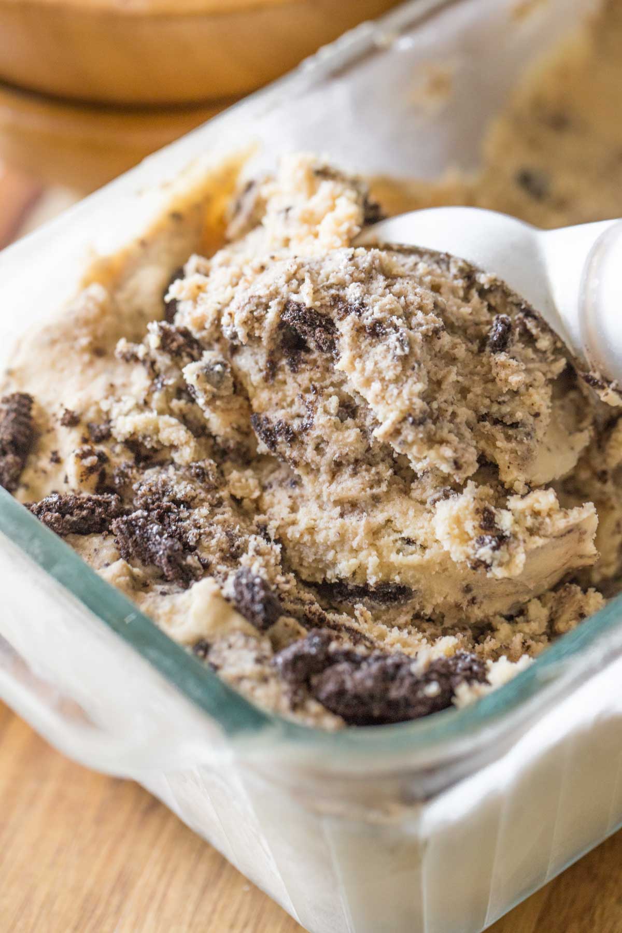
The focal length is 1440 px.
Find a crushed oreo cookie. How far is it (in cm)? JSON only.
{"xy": [373, 679], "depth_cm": 17.1}
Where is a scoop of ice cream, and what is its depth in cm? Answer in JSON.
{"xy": [401, 421], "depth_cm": 18.8}
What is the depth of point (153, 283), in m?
0.225
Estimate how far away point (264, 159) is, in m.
0.251
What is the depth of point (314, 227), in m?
0.219
